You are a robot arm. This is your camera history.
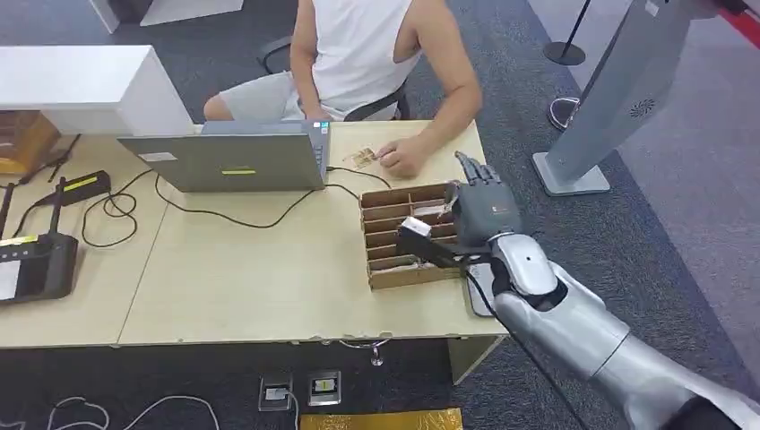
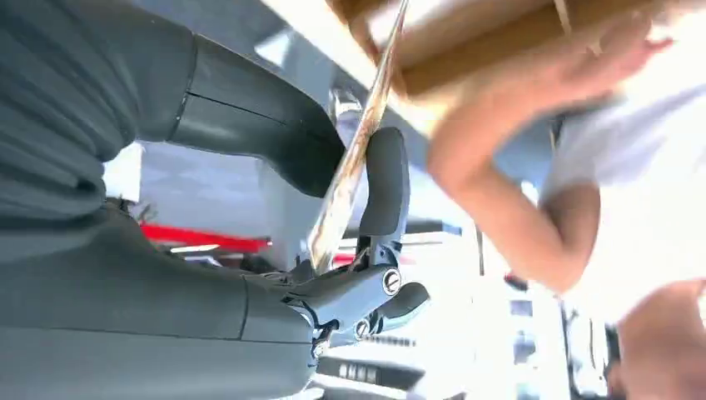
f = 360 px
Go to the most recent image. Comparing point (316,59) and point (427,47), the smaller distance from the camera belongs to point (427,47).
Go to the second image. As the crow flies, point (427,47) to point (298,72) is fifty-one inches.
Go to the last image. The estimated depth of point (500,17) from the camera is seven inches.
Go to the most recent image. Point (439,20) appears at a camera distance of eight inches.
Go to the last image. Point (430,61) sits eight inches from the camera.
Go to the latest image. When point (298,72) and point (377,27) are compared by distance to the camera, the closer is point (377,27).
